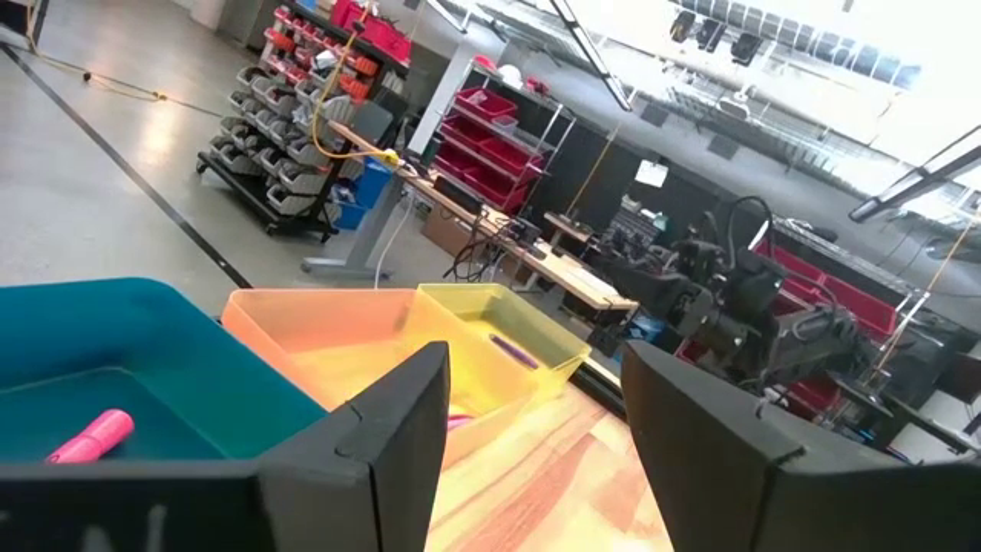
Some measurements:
move to the pink marker at (92, 437) in tool frame (centimeters): 22.2 to the left, 11.0 down, 11.7 forward
